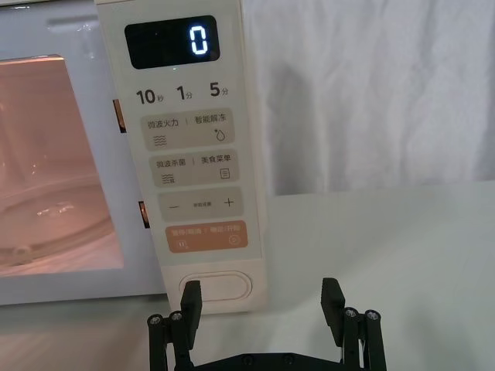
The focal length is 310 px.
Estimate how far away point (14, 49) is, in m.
0.175
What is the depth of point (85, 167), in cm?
49.2
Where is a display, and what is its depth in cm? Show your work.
Position in the image: (171, 42)
Edges: (128, 48), (217, 37)
Apparent span = √((217 - 128)² + (48 - 37)²) = 90 px
Real span ≈ 5.2 cm
Distance = focal length × real span / apparent span = 310 × 5.2 / 90 = 17.9 cm
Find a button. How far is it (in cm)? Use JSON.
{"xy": [216, 287], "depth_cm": 24.0}
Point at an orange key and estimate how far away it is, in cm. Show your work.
Position in the image: (206, 237)
Edges: (167, 240), (247, 233)
Apparent span = √((247 - 167)² + (240 - 233)²) = 80 px
Real span ≈ 5.9 cm
Distance = focal length × real span / apparent span = 310 × 5.9 / 80 = 22.9 cm
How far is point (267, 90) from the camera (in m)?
0.496
